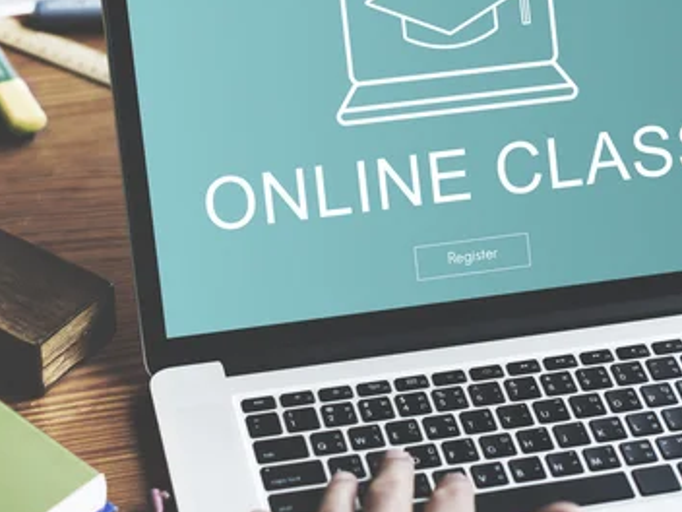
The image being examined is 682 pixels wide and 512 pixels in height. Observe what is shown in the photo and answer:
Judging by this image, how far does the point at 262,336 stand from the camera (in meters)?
0.82

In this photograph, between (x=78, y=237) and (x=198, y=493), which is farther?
(x=78, y=237)

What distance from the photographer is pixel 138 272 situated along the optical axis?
31.7 inches

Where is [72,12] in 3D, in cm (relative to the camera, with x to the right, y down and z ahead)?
(-24, -22, 113)

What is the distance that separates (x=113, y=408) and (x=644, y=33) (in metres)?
0.45

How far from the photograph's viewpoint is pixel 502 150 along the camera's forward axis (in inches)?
33.8

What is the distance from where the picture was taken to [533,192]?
86 centimetres

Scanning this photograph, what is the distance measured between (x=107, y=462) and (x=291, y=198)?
209 mm

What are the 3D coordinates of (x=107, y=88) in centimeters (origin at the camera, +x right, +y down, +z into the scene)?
(-20, -15, 108)

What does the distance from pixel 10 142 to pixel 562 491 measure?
1.79ft

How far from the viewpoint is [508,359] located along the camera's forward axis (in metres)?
0.83

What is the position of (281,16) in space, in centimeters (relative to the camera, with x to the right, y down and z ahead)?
(-4, -16, 84)

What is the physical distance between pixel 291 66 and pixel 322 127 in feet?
0.15

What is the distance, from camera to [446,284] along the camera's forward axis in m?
0.84

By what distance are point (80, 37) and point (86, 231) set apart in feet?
0.84

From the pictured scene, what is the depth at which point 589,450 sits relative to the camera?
2.53ft

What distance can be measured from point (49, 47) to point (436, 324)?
0.48m

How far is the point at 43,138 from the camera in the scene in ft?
3.40

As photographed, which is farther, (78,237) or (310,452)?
(78,237)

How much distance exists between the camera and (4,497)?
69cm
